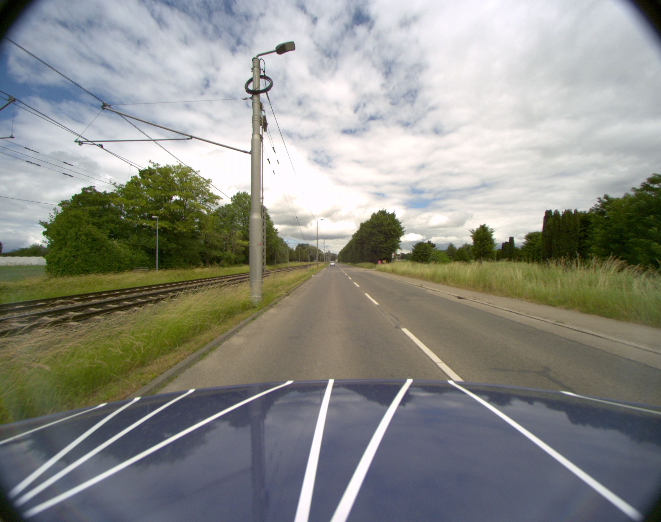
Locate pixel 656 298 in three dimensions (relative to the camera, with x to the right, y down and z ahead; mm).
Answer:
(7759, 840, 5540)

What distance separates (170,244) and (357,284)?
89.3ft

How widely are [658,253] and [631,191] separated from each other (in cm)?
361

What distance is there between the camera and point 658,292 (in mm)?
6680

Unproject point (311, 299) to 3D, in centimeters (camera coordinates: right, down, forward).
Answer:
(-91, 162, 1046)

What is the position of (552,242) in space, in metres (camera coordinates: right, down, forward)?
(14.78, -1.41, 15.53)

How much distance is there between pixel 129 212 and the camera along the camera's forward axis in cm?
3210

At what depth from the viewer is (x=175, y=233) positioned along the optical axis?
3427 centimetres

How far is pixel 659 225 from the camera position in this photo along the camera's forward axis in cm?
871

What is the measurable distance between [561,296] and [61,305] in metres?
18.1

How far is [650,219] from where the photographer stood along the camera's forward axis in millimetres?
9006

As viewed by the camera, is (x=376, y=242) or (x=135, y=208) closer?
(x=135, y=208)

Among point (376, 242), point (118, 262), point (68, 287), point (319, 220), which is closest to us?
point (68, 287)

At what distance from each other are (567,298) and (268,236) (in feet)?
211

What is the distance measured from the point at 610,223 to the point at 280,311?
16537 mm

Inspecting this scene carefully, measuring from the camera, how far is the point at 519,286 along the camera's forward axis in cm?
948

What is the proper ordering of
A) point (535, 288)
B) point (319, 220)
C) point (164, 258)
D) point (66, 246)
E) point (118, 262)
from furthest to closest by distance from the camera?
point (319, 220), point (164, 258), point (118, 262), point (66, 246), point (535, 288)

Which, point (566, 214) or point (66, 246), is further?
point (66, 246)

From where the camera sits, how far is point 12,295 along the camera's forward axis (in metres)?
11.4

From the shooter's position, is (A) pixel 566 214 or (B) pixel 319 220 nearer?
(A) pixel 566 214

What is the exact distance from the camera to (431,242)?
164 ft

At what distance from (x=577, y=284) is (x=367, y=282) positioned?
1139 centimetres

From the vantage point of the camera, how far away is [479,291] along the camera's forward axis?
11.1m
